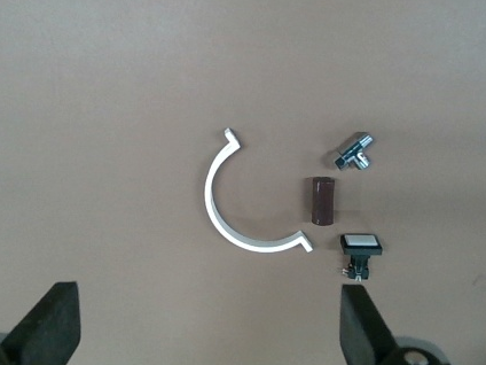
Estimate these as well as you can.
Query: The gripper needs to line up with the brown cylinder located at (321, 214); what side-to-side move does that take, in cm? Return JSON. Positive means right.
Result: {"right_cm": 12.1}
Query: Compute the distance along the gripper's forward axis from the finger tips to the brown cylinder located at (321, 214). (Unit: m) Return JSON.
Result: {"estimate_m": 0.423}
